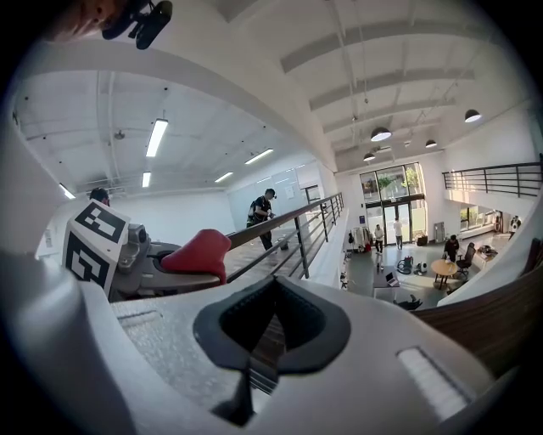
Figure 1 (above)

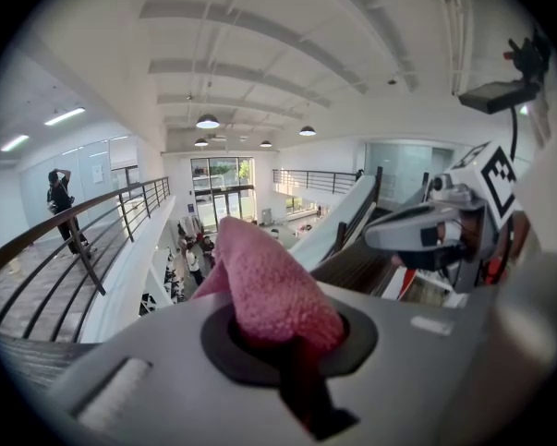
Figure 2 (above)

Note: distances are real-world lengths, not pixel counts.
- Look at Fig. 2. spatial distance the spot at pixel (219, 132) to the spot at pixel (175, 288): 6.18 meters
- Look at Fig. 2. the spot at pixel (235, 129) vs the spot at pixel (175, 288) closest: the spot at pixel (175, 288)
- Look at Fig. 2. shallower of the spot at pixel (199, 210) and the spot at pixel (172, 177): the spot at pixel (172, 177)
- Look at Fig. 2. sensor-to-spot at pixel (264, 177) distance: 7.98 meters
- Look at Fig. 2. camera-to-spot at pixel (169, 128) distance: 4.40 meters
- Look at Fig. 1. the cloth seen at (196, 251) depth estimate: 0.16 meters
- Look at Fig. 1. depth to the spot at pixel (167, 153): 3.22 meters
